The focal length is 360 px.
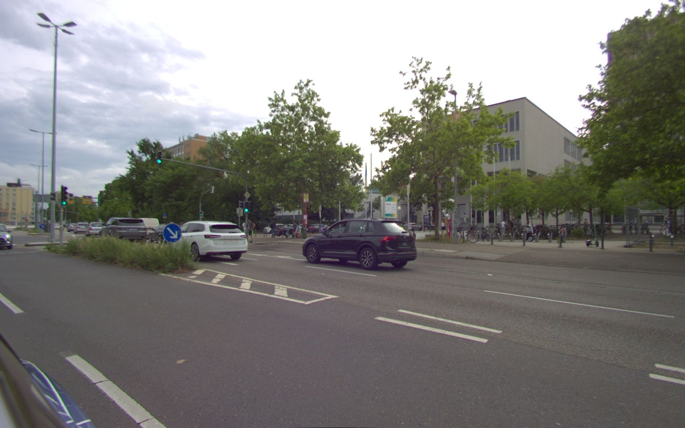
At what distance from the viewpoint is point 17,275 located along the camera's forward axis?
32.4 feet

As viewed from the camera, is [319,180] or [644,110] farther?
[319,180]

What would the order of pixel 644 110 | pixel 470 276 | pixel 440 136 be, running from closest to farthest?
pixel 470 276
pixel 644 110
pixel 440 136

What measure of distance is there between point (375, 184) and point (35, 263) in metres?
16.3

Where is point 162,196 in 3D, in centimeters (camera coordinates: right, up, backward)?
(-3206, 291, -6530)

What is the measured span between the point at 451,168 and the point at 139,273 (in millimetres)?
19792

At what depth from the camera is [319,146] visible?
3180cm

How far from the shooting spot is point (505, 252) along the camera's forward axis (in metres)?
15.7

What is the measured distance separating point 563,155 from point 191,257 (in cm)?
7414

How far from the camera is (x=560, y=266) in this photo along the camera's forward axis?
11687mm

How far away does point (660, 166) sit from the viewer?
1839 centimetres

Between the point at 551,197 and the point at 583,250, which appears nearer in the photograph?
the point at 583,250

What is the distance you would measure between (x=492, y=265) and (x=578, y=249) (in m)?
6.92

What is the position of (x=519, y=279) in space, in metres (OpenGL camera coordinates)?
(4.89, -1.72, -9.54)

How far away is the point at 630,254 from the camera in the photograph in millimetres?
14197

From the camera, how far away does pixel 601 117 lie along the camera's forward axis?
16270mm

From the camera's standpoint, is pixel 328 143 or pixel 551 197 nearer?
pixel 328 143

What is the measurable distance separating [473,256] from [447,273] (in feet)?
14.0

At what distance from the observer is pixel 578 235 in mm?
28312

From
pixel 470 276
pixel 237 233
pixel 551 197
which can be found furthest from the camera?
pixel 551 197

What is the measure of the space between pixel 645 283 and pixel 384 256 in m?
6.44

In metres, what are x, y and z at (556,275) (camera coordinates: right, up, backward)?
(6.15, -1.72, -10.01)

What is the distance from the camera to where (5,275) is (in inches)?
387
